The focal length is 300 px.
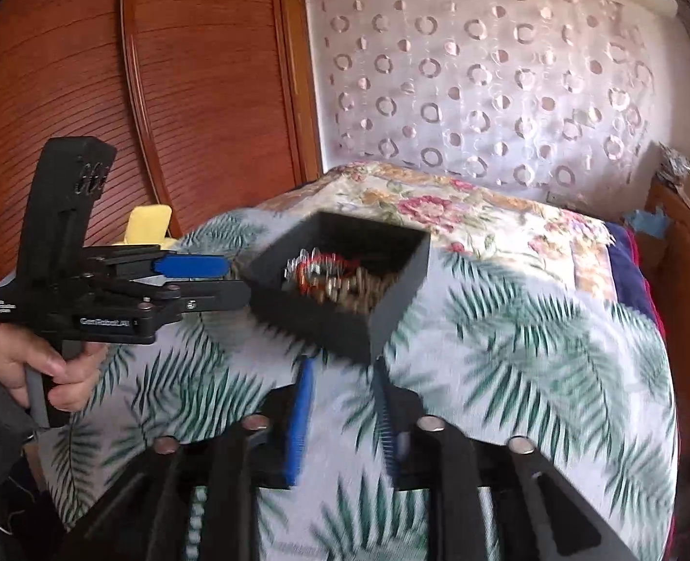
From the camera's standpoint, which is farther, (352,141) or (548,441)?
(352,141)

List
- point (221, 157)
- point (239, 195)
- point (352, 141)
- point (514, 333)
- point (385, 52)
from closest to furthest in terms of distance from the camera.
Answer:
point (514, 333), point (221, 157), point (239, 195), point (385, 52), point (352, 141)

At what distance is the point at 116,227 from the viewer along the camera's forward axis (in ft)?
2.403

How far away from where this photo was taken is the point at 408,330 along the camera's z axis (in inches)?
9.84

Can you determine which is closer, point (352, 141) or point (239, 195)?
point (239, 195)

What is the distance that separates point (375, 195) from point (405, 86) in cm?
113.0

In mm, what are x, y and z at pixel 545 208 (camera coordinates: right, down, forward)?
(864, -319, 1054)

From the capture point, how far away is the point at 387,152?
2.070m

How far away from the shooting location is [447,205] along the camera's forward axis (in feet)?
3.680

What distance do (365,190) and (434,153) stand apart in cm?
98.9

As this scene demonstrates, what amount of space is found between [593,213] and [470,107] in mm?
1073

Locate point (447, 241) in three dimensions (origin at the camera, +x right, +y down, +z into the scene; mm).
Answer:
(319, -124, 891)

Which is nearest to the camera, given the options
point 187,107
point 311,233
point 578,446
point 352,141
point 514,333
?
point 578,446

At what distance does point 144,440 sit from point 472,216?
1126 mm

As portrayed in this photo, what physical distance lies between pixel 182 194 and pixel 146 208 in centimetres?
36.0

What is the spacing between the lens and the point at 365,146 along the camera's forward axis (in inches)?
83.62

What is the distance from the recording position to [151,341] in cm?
12.1

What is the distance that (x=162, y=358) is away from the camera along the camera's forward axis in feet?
0.798

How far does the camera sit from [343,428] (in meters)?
0.184

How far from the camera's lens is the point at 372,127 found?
2.004 meters

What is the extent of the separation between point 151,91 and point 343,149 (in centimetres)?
174.7

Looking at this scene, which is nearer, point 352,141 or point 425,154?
point 425,154

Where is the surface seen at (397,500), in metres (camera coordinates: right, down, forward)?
(0.032, 0.130, 0.140)
